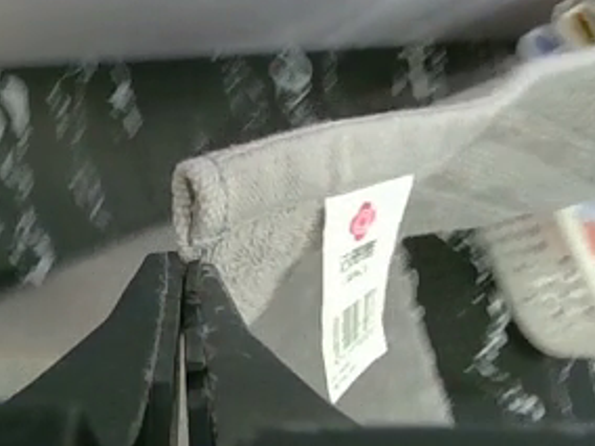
measured depth of pixel (160,199) (centimetres): 43.7
estimated 3D distance, pixel (378,51) to pixel (160,199) (centimetres): 23.5
measured depth of pixel (258,386) (centimetres): 8.8
shallower of pixel (279,375) and pixel (459,344): pixel (279,375)
depth offset pixel (457,248) relative to pixel (355,277) (centimetres): 41.2
dist pixel (258,386) to pixel (355,277) (centimetres): 9.4
pixel (378,51) z-depth (centimetres): 59.7
